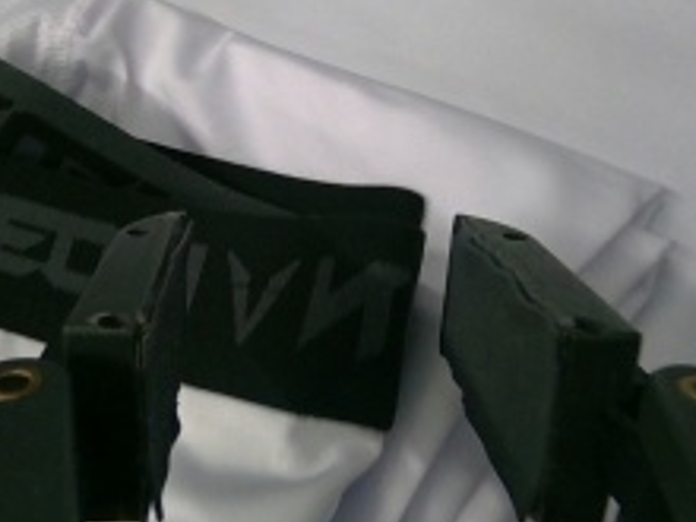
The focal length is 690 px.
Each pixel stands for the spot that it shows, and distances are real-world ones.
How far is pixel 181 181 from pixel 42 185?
0.096 feet

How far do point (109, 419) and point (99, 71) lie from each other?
148mm

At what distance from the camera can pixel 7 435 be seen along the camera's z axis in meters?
0.058

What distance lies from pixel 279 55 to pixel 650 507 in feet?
0.490

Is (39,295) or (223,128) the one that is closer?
(39,295)

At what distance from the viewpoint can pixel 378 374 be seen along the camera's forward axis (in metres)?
0.132

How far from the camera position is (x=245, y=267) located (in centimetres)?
12.8

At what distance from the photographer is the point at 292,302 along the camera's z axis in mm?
131

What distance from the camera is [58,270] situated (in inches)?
5.15

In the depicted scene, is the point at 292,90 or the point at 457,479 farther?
the point at 292,90

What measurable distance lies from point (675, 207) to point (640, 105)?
23 millimetres

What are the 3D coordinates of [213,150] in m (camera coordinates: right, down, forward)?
(-0.036, -0.030, 0.181)

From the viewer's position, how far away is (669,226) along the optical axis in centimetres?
13.8

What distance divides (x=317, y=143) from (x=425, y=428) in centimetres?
7.3

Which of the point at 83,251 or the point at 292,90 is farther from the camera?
the point at 292,90

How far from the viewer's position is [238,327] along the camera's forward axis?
0.429 ft

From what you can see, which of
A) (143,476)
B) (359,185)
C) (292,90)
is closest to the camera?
(143,476)

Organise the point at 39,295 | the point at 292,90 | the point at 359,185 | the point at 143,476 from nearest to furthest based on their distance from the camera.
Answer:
1. the point at 143,476
2. the point at 39,295
3. the point at 359,185
4. the point at 292,90

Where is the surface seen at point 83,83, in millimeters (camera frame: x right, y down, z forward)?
(-76, -51, 187)

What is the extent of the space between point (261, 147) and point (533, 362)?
0.114 m

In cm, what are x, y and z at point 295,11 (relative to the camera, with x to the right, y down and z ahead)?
(-1.5, -7.1, 19.2)

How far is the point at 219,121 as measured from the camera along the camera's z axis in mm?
184

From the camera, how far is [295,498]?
0.131 m
